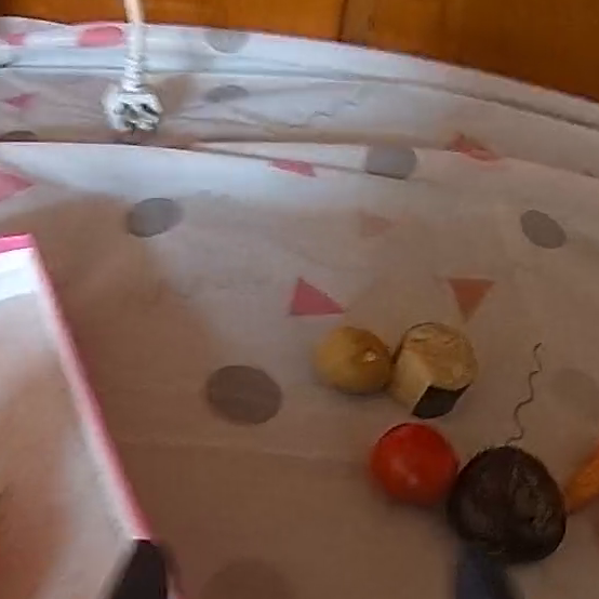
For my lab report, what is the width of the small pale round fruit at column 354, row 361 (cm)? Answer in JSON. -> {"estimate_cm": 3.1}
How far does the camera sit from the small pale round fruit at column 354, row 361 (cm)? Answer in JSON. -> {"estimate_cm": 25.3}
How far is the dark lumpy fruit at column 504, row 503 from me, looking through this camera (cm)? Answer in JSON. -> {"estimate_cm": 21.8}
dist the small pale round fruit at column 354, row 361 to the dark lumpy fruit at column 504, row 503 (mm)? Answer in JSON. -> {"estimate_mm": 78}
